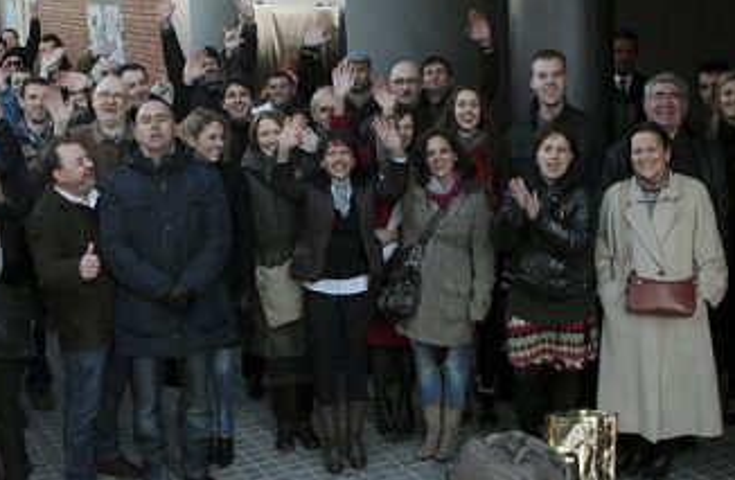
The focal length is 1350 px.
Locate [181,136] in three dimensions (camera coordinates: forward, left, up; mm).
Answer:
(7120, 991, 552)

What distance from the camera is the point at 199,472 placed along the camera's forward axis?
22.7 feet

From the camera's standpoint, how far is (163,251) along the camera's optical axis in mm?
6546

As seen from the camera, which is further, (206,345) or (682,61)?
(682,61)

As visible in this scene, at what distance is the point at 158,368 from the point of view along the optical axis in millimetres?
6814

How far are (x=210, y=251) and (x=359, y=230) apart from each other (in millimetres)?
807

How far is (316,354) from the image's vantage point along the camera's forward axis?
23.2 feet

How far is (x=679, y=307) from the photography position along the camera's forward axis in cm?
638

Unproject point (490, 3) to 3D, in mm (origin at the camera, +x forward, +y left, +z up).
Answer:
(11164, -1019, 1969)

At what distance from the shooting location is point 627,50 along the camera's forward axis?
31.8 ft

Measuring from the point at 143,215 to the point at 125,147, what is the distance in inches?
60.9

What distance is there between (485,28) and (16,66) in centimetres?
475

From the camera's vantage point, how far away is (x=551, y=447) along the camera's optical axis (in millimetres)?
6543

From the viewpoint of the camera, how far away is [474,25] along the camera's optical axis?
9370mm

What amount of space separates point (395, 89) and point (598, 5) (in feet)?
5.61

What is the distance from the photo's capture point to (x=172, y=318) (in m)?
6.57

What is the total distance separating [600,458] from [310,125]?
2546mm

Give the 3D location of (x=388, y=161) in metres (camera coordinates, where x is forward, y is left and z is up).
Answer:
(7.07, -0.11, 0.42)

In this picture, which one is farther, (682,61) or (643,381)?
(682,61)

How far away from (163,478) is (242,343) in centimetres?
115

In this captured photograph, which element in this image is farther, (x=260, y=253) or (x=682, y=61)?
(x=682, y=61)
